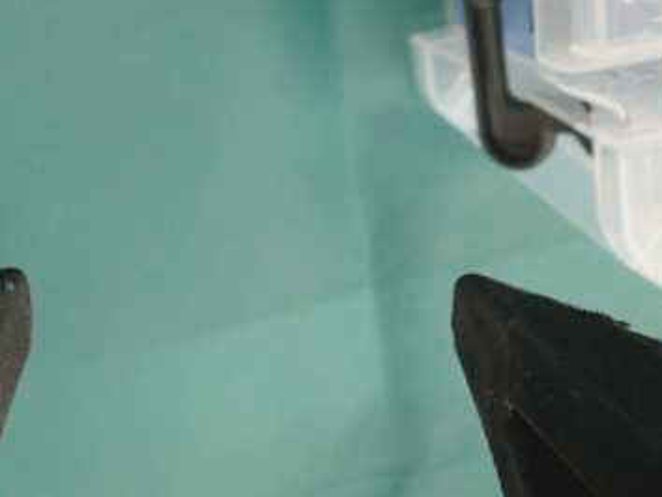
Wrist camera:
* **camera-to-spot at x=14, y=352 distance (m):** 0.156
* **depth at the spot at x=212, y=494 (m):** 0.435
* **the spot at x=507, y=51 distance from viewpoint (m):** 0.316
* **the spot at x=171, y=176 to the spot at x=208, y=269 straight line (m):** 0.036
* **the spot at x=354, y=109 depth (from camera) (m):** 0.399
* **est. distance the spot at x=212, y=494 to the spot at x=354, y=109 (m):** 0.150
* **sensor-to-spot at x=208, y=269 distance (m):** 0.405
